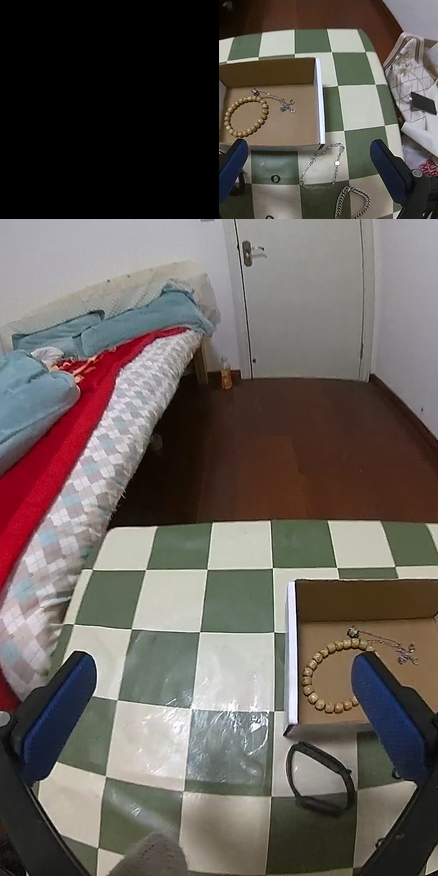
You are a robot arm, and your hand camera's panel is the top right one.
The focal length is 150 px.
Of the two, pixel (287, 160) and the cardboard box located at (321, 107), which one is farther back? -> pixel (287, 160)
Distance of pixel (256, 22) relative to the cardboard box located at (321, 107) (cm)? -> 108.9
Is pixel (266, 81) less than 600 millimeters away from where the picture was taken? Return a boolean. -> True
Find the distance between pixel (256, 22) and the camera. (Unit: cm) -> 91.1
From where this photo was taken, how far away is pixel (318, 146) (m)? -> 0.183
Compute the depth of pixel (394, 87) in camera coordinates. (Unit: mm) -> 627
